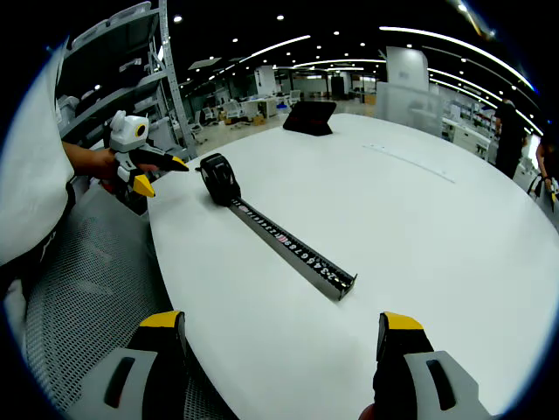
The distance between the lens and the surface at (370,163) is 0.369 m.
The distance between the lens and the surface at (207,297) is 0.188 m.
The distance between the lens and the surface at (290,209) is 0.283 m.
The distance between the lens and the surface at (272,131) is 0.702 m.
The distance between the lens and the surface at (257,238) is 0.251 m.
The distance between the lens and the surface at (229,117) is 4.234 m.
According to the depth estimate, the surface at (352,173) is 0.342 m from the camera.
